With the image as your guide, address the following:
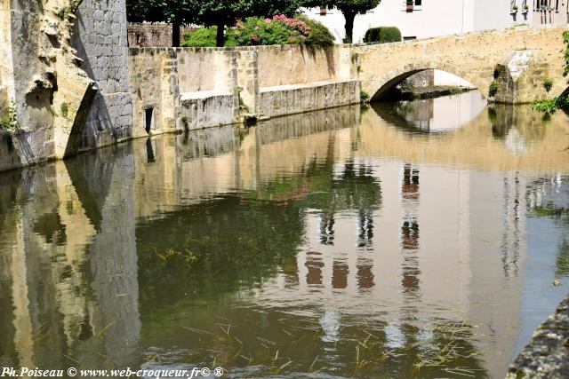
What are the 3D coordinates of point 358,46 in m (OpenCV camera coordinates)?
(3.08, -5.95, 35.91)

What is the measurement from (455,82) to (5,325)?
37.3 m

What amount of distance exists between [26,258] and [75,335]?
9.74 feet

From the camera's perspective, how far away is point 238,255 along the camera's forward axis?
10953 mm

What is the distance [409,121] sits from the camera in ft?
95.3

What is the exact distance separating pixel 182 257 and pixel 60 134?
328 inches

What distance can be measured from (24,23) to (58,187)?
3.58 m

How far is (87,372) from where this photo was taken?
23.5 feet

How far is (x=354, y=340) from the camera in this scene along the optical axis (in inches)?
308

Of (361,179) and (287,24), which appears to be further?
(287,24)

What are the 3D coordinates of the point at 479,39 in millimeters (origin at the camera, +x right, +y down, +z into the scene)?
(7541, -5806, 33406)

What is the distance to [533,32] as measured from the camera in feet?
108

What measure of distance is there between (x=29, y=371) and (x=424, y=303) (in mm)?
3973

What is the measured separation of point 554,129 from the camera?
25281mm

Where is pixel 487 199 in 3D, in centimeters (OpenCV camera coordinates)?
(340, 16, 1447)

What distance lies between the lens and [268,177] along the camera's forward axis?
54.9 feet

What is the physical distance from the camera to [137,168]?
17562mm

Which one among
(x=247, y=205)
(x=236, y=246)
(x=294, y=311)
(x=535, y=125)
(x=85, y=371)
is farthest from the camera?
(x=535, y=125)

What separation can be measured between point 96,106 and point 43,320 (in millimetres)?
12071

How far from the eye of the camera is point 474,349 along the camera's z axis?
764 cm

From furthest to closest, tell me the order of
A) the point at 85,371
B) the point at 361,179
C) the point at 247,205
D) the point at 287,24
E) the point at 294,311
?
the point at 287,24 → the point at 361,179 → the point at 247,205 → the point at 294,311 → the point at 85,371

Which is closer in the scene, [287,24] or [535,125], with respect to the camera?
[535,125]

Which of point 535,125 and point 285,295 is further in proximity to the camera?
point 535,125
